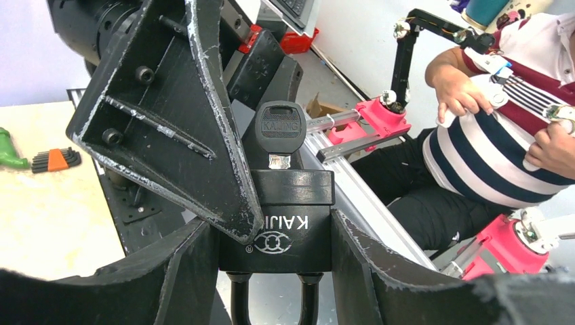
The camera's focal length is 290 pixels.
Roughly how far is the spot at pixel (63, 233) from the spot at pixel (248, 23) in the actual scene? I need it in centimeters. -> Measured in 3D, the distance from the spot at pixel (63, 233) to the spot at pixel (248, 23) is 52.7 cm.
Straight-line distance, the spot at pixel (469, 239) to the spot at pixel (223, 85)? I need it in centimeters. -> A straight line from the spot at pixel (469, 239) to the spot at pixel (223, 85) would be 93.9 cm long.
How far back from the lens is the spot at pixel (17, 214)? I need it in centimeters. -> The range from the camera to the spot at pixel (17, 214) is 49.5 cm.
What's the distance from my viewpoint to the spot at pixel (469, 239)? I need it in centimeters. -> The spot at pixel (469, 239) has a depth from the camera of 84.1 cm.
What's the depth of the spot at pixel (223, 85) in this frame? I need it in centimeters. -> The distance between the camera and the spot at pixel (223, 85) comes out to 11.7 cm.
